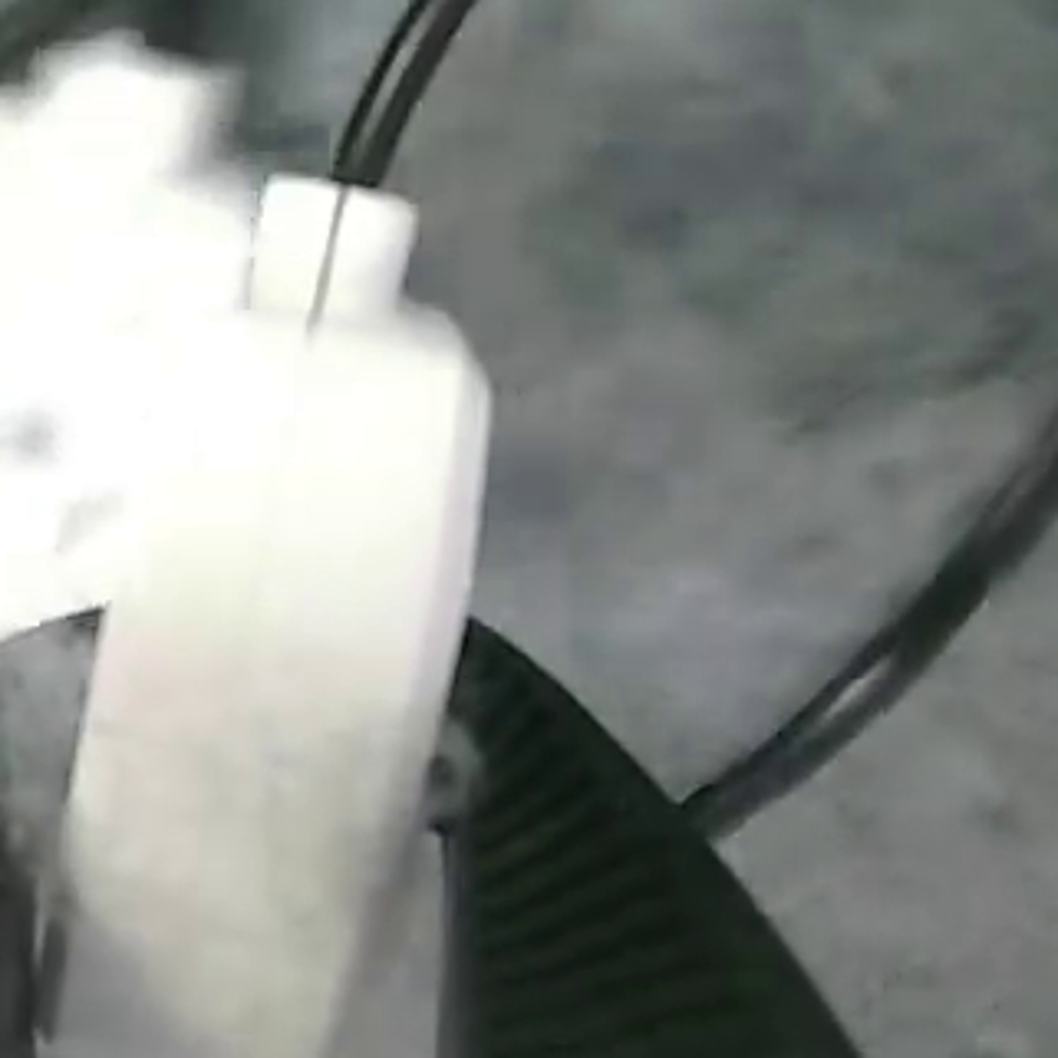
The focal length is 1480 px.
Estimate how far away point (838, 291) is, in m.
0.138
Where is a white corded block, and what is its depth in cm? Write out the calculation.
Pixel: (285, 627)
Edge pixels: (114, 603), (449, 675)
Size in the image = sqrt((449 - 114)^2 + (675 - 603)^2) = 343 px
True size ≈ 2.5 cm
Depth = focal length * true size / size in the image = 1480 * 2.5 / 343 = 10.8 cm
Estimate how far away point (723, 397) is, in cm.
14.3
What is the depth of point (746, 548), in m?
0.150
